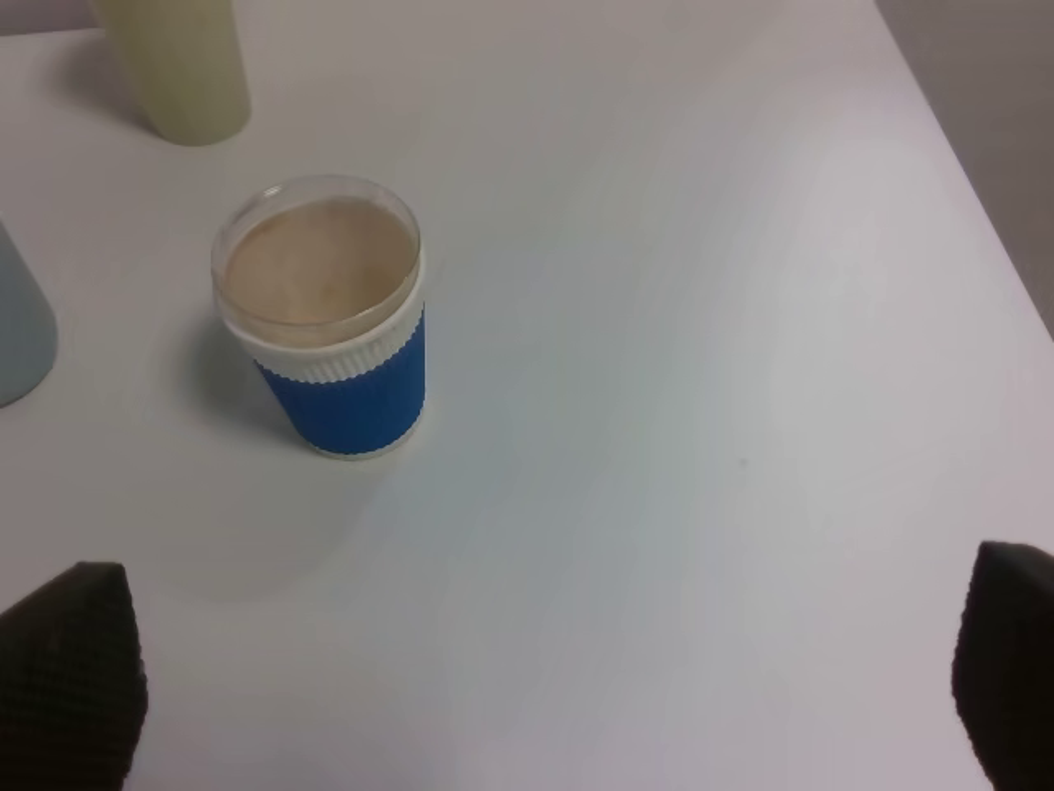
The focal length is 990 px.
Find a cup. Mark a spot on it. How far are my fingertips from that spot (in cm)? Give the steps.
Where the fingertips would meet: pixel (562, 656), depth ≈ 12.0 cm
Cup: pixel (346, 378), depth ≈ 34.5 cm
Ahead = object depth - fingertip depth = 34.5 - 12.0 = 22.5 cm
Right of the fingertips ≈ -6.6 cm
Down from the fingertips ≈ -3.9 cm
Total distance = √(ahead² + right² + down²) = √(22.5² + (-6.6)² + (-3.9)²) = 23.8 cm
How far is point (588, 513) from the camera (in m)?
0.383
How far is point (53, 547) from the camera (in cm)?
37.8
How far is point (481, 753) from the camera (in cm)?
32.8
